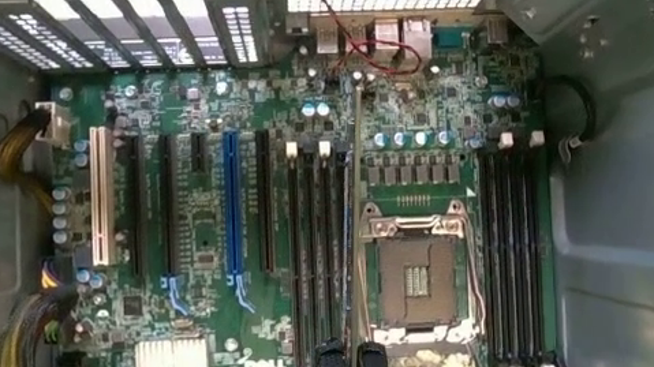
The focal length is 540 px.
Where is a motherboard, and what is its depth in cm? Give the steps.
Position in the image: (251, 216)
Edge pixels: (53, 233), (548, 223)
Apparent size = √((548 - 53)² + (233 - 223)²) = 495 px
Actual size ≈ 31.7 cm
Distance = focal length × actual size / apparent size = 540 × 31.7 / 495 = 34.6 cm
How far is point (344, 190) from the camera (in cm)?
34.5
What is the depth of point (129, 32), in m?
0.28
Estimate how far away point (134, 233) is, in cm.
33.4
